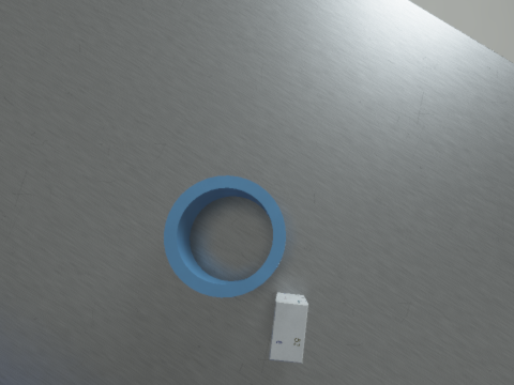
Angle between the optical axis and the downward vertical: 9°
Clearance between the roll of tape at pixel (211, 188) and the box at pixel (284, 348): 0.015 meters
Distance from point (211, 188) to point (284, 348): 0.134 meters
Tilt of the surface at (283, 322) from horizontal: 0°
